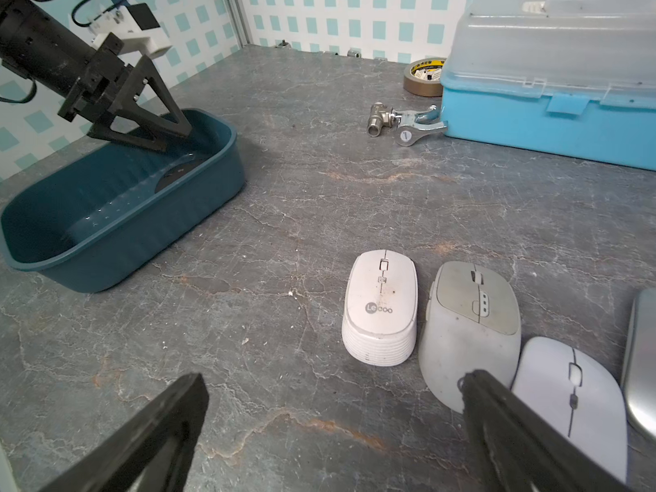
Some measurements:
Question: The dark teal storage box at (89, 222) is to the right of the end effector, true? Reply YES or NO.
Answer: NO

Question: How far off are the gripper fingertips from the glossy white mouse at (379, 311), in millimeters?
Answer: roughly 120 mm

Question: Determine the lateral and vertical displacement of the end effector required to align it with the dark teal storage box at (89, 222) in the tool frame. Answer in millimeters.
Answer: Move 327 mm left and 58 mm down.

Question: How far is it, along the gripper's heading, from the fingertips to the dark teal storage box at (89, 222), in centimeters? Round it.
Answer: I'd say 27 cm.

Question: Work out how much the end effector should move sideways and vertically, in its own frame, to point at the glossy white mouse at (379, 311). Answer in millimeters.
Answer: The gripper should go 33 mm right and 53 mm down.

